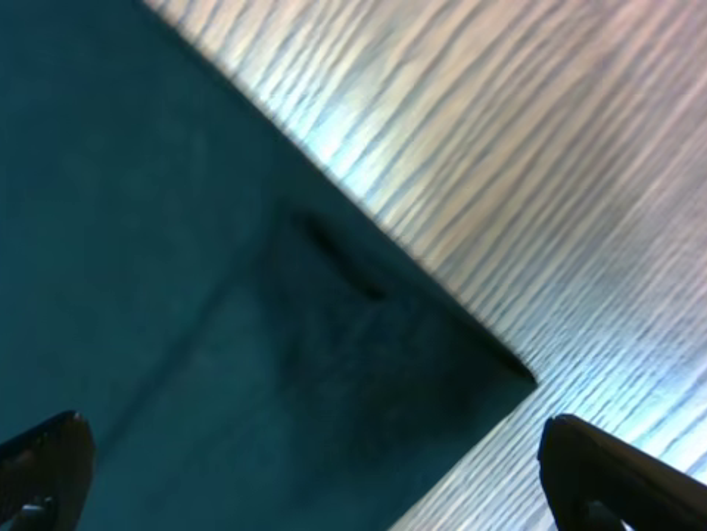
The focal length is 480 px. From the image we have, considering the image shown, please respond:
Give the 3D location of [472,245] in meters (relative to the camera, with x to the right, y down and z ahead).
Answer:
(0.045, -0.008, 0.186)

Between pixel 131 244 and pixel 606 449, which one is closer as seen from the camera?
pixel 606 449

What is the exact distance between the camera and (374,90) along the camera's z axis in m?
0.180

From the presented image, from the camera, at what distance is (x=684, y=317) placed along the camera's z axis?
18.3cm

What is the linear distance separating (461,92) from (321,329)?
0.106m

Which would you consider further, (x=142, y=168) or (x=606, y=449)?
(x=142, y=168)

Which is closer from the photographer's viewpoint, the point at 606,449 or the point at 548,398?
the point at 606,449

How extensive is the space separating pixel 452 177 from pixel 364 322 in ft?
0.216

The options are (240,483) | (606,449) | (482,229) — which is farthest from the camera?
(240,483)

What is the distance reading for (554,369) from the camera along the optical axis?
0.191 metres

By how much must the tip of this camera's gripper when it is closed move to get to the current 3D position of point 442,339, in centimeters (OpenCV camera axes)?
(4.3, -0.5, 9.9)

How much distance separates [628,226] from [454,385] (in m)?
0.087

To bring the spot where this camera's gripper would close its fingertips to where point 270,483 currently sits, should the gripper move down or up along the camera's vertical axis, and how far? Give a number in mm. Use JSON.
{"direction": "down", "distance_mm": 62}

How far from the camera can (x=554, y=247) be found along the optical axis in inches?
7.23

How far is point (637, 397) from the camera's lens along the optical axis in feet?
0.622

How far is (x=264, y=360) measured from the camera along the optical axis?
20.1 centimetres

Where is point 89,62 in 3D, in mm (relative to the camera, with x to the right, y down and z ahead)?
(-109, -84, 188)

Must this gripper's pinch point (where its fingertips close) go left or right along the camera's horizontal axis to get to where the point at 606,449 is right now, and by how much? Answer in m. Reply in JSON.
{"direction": "right", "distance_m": 0.048}

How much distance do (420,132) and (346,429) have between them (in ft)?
0.409

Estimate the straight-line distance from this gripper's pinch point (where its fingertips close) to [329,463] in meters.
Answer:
0.123

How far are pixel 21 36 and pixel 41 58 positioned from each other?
1.3 cm

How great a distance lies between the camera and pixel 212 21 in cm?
18.1

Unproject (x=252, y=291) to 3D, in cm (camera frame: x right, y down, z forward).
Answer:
(-4.2, 1.1, 19.7)

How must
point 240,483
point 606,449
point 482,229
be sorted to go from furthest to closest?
point 240,483
point 482,229
point 606,449

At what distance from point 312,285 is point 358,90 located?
0.254 feet

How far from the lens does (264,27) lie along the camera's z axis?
7.09 inches

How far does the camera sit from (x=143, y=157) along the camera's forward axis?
192 millimetres
